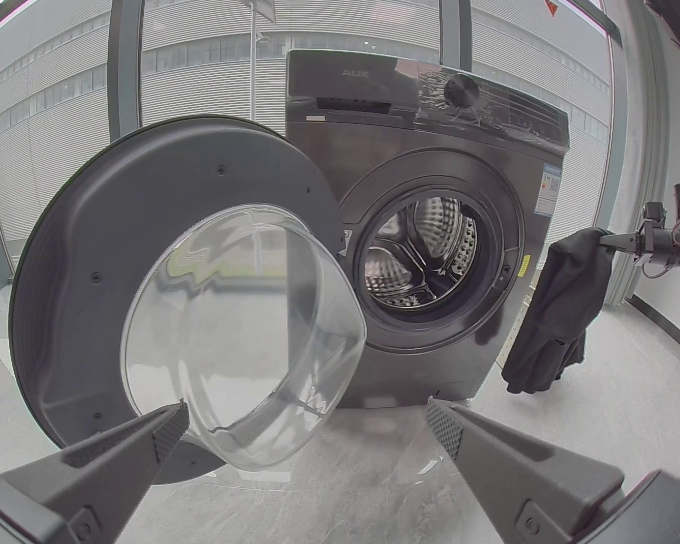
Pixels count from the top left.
closer one? point <80, 328> / point <227, 226>
point <80, 328>

Checking: how far is point <302, 188> from my camera right now? A rough figure will do.
around 299 millimeters

Can you tell how far point <464, 79> is from the camera? A rough figure will do.
around 362 millimeters

which is deeper point <406, 186> or point <421, 347>
point <421, 347>

What is the direct line distance between point <464, 79> and point <406, 186>? A rough figure will do.
around 220 millimeters

What is the distance between the camera and point <234, 217>? A rough figure will do.
around 222 millimeters

